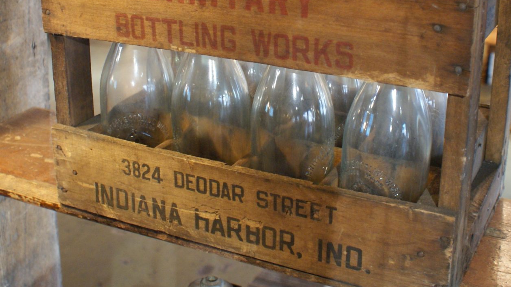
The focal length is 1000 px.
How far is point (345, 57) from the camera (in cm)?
98.3
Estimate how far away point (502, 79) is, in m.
1.13
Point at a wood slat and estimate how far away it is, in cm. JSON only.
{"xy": [269, 16], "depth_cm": 100.2}
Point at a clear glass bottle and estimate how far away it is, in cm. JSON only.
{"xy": [431, 96], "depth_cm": 117.6}
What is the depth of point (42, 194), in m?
1.21
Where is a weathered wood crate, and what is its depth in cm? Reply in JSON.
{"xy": [305, 42], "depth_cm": 99.3}
